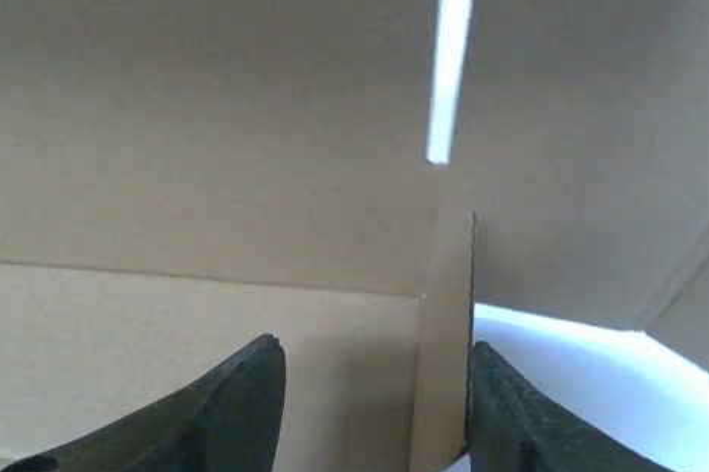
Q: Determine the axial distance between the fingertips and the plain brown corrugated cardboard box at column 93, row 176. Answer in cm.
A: ~3.2 cm
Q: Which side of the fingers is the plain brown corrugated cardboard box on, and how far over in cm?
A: 6.5 cm left
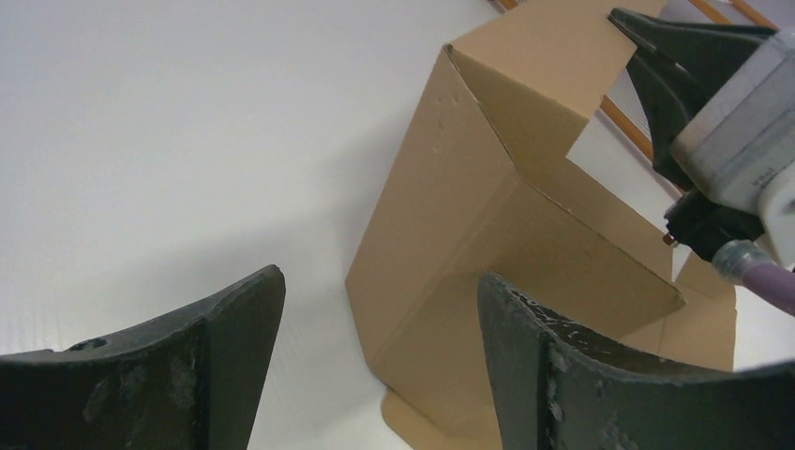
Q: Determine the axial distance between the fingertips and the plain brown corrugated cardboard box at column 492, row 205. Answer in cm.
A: ~1.7 cm
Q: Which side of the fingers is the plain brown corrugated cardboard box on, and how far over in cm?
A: 4.0 cm right
